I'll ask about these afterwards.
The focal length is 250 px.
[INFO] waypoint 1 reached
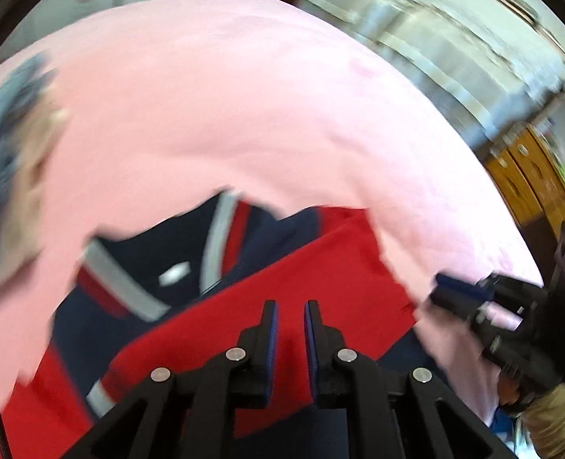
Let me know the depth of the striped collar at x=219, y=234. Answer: approx. 20.2 centimeters
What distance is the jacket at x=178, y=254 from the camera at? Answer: approx. 18.8 centimeters
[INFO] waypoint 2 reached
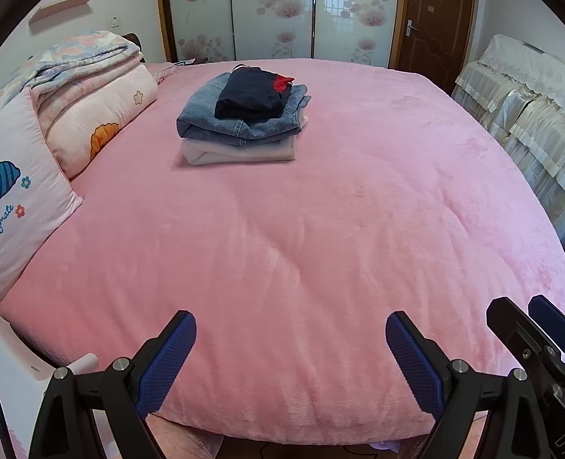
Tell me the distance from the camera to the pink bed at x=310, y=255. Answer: approx. 35.5 centimeters
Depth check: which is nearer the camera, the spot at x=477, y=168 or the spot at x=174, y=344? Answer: the spot at x=174, y=344
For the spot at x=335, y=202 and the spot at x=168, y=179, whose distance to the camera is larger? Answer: the spot at x=168, y=179
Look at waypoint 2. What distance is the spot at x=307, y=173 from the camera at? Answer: approx. 48.4 centimeters
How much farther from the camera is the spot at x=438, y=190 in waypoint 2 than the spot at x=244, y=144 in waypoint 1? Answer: 18.8 centimeters
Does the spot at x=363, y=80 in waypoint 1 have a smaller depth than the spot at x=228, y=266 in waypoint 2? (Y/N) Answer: N
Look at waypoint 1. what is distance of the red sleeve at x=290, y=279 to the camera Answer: approx. 18.3 centimeters
